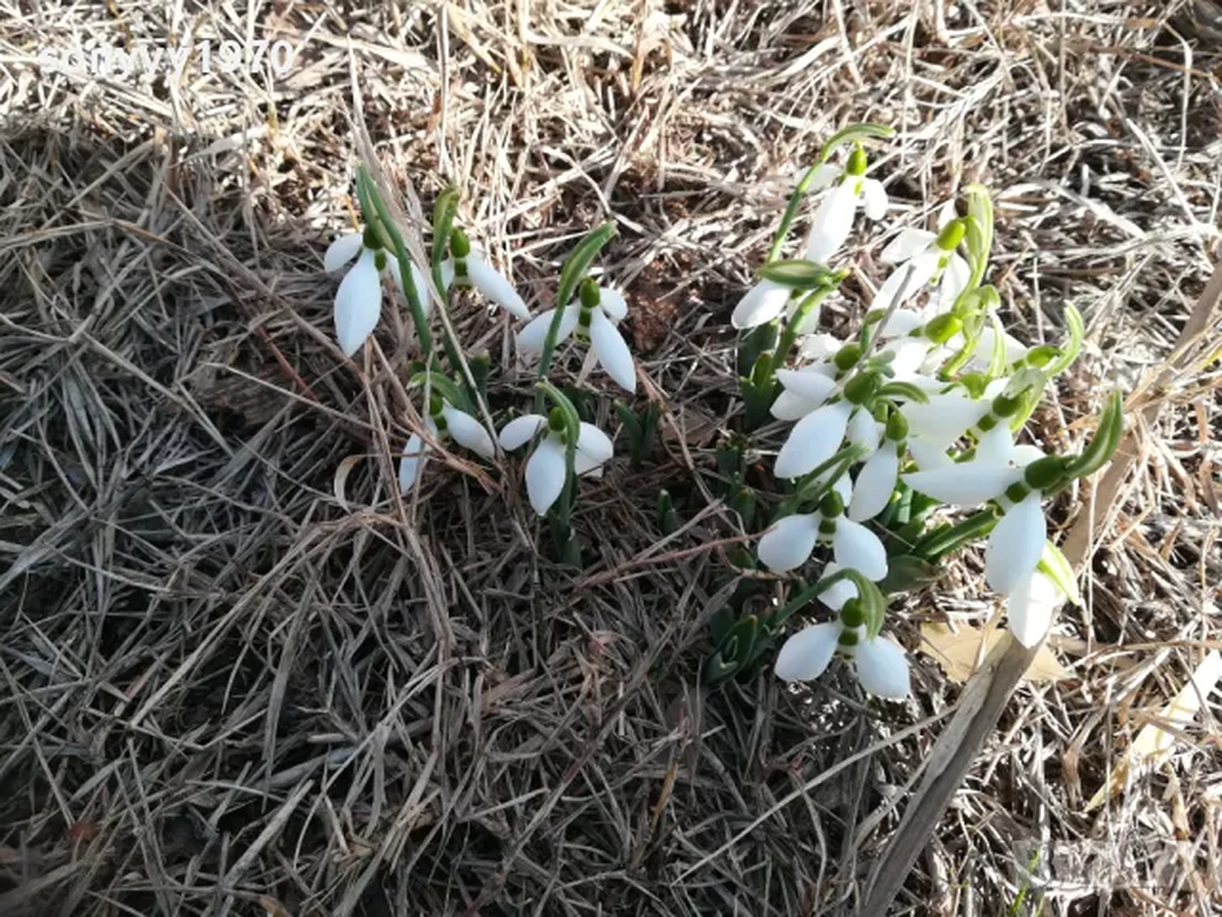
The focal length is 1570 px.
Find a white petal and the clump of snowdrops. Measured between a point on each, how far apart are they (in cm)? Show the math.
White petal: at (965, 482), depth ≈ 31.3 cm
Clump of snowdrops: at (846, 405), depth ≈ 32.6 cm
Difference in the image plane ≈ 2.7 cm
Depth difference = 32.6 - 31.3 = 1.3 cm
Total distance = √(difference in the image plane² + depth difference²) = √(2.7² + 1.3²) = 3.0 cm
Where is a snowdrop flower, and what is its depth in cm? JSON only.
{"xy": [1009, 493], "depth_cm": 31.2}
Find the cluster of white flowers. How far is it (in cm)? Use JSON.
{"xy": [902, 425], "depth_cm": 32.3}
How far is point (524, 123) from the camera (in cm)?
44.9
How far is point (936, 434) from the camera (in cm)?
32.7
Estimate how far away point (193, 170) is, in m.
0.429
